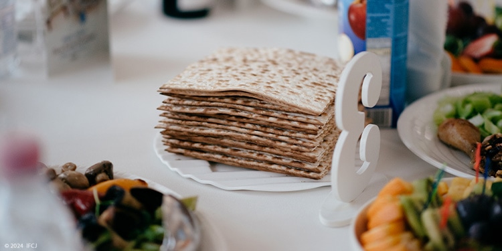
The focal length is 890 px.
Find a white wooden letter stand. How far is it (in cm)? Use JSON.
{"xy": [350, 138], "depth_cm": 79.2}
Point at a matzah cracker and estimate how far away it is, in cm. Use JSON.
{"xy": [254, 110], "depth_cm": 87.4}
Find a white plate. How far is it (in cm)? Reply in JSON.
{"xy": [233, 173], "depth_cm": 88.7}
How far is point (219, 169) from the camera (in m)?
0.90
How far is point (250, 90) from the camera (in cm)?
86.9
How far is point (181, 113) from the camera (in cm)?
91.5
